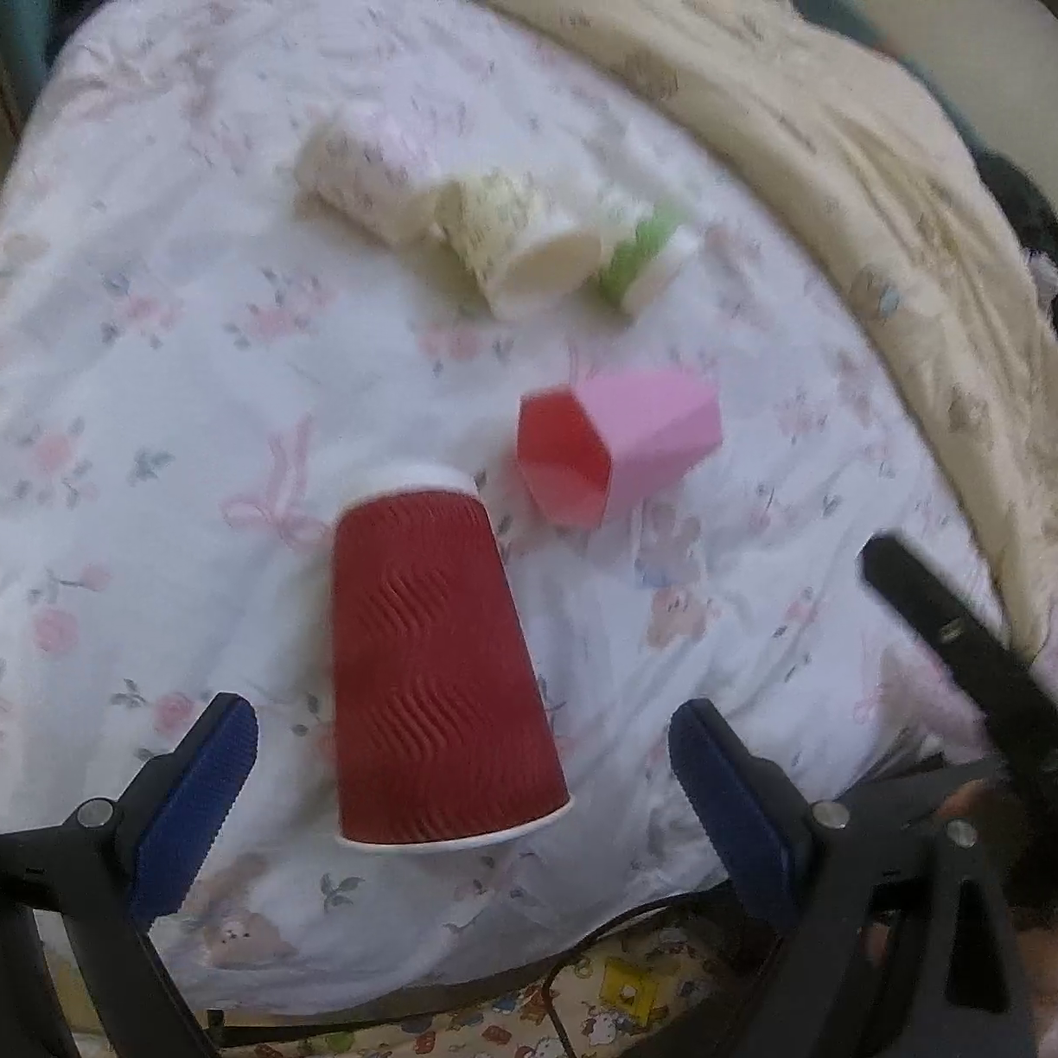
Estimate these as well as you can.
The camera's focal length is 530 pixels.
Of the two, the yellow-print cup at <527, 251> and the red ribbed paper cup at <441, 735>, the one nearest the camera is the red ribbed paper cup.
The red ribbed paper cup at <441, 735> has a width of 6.7 centimetres.
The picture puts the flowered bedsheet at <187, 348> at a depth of 22.3 centimetres.
